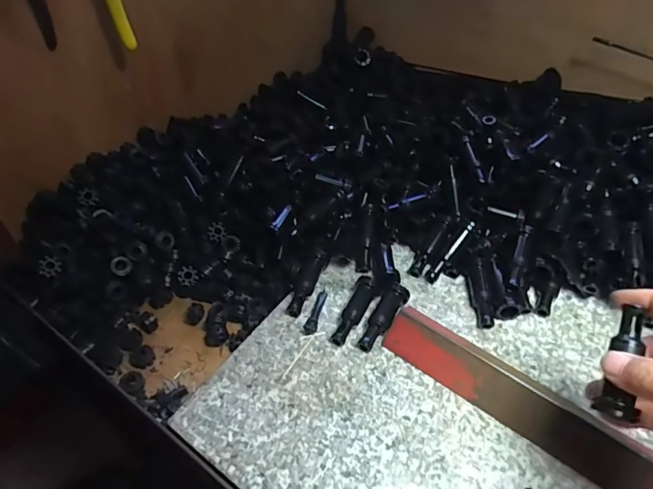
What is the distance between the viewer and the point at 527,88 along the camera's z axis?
58.1cm

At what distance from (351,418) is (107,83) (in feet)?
1.292

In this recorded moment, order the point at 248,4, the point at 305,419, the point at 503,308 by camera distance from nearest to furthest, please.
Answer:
the point at 305,419 < the point at 503,308 < the point at 248,4

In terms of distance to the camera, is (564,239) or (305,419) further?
(564,239)

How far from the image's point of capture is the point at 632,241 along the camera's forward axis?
41.0 cm

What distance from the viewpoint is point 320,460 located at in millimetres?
328

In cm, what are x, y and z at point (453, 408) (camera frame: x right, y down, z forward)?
(10.1, 13.0, 35.8)

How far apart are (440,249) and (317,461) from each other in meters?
0.221

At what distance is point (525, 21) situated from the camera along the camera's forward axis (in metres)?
0.596

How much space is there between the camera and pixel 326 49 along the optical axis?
755 mm

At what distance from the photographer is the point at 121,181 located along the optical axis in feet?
1.562

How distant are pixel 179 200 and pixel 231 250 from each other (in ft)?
0.245

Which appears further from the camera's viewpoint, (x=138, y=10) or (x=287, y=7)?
(x=287, y=7)

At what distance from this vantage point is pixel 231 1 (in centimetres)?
56.3

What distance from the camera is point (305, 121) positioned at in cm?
59.1

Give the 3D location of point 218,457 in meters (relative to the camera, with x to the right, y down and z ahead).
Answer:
(-0.078, 0.154, 0.327)

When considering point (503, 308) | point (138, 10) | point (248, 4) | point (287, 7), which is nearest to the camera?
point (503, 308)

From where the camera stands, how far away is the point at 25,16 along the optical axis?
369 millimetres

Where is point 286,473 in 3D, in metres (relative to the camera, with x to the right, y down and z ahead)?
(-0.028, 0.163, 0.321)

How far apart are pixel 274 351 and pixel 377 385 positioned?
0.296 feet

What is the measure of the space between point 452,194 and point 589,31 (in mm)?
295

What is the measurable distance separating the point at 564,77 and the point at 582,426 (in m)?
0.453

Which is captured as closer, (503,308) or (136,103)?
(503,308)
